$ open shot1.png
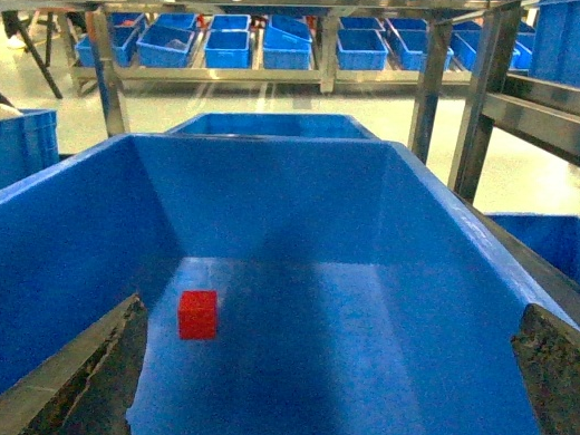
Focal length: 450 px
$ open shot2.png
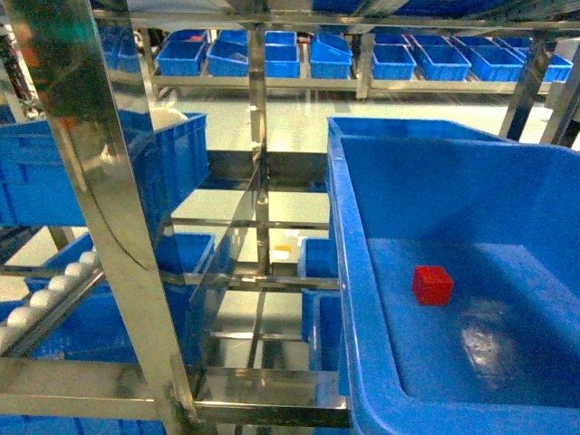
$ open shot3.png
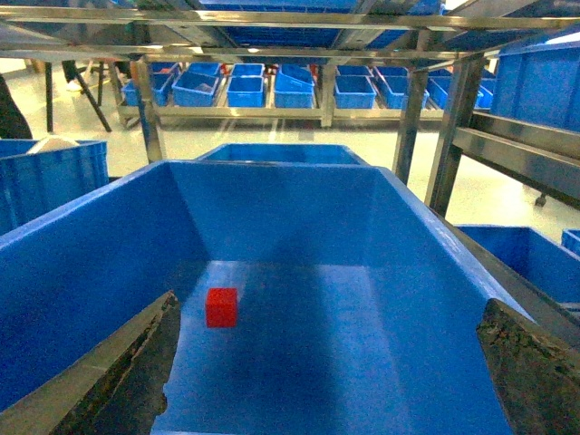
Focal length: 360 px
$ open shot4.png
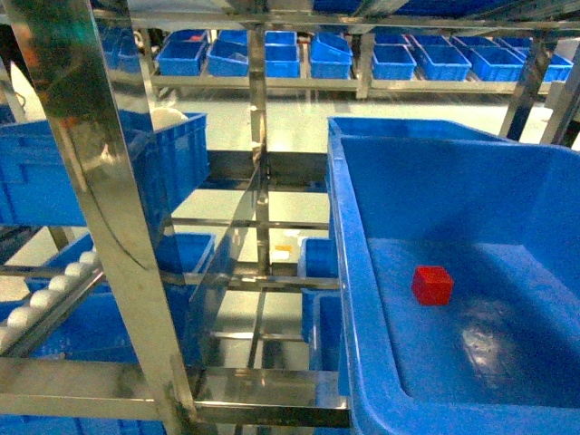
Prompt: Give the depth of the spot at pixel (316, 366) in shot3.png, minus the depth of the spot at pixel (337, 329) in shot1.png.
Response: -78 mm

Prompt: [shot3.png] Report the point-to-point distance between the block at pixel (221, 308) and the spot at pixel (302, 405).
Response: 150 mm

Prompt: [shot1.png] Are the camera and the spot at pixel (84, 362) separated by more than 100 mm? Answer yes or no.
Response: No

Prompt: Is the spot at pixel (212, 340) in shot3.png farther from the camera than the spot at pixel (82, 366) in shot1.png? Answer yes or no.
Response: Yes

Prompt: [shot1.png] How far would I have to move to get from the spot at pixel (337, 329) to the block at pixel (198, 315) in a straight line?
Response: 145 mm

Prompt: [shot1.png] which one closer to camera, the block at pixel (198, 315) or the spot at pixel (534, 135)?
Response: The block at pixel (198, 315)

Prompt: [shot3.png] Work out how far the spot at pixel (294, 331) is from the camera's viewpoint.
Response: 446 mm

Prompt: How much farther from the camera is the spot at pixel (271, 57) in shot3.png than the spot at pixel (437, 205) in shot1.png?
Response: 444 mm

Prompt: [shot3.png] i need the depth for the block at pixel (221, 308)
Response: 435 mm

